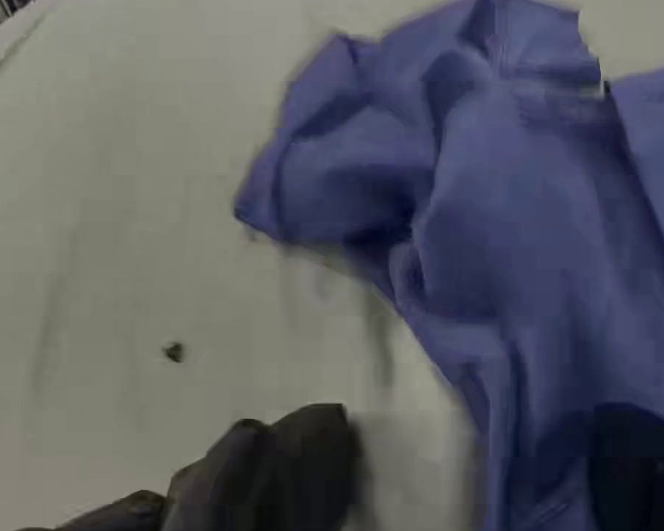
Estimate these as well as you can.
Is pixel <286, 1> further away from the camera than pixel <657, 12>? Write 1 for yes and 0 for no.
1

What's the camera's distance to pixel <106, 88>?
About 25.8 cm

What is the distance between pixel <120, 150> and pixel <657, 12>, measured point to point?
About 32.6 cm

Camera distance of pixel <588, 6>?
About 18.1 cm

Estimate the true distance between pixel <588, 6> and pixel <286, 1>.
About 20.1 cm

